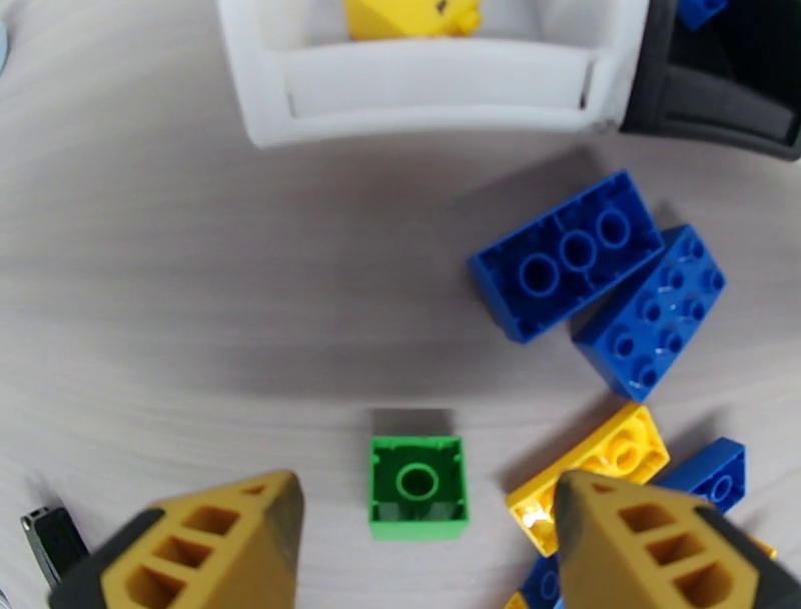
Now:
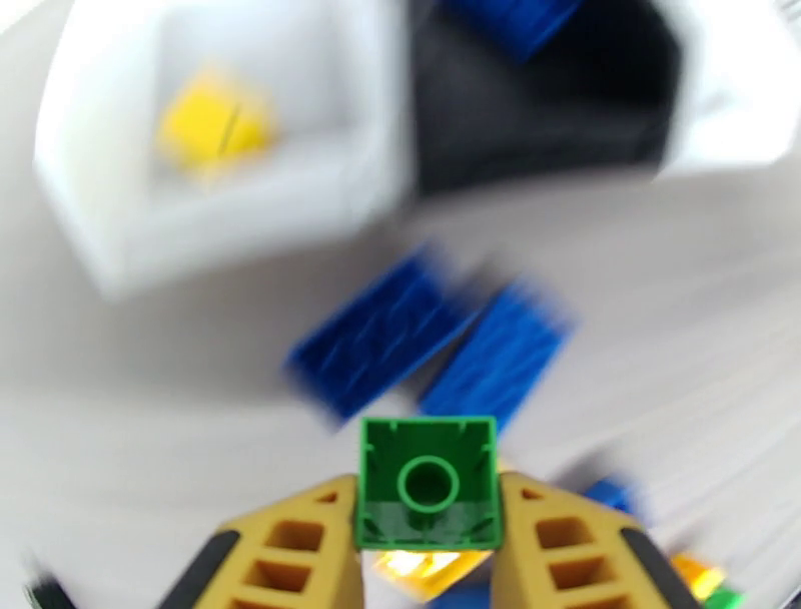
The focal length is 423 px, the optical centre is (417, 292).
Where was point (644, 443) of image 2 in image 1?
[746, 415]
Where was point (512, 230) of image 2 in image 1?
[674, 183]
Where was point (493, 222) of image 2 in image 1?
[659, 171]
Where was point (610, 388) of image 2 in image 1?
[731, 354]
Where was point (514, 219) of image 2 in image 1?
[676, 173]
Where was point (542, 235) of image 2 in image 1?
[696, 194]
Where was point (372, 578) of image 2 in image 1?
[488, 532]
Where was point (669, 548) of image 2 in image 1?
[738, 529]
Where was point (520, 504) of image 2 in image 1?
on the gripper
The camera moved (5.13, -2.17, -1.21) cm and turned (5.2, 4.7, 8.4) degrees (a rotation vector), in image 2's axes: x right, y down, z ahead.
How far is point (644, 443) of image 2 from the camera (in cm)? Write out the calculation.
Match in image 1: (746, 415)
Lens distortion: too large to triangulate
Depth by eye ≈ 17.5 cm
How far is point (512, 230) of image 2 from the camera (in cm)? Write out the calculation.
Match in image 1: (674, 183)
Lens distortion: too large to triangulate
Depth by eye ≈ 17.8 cm
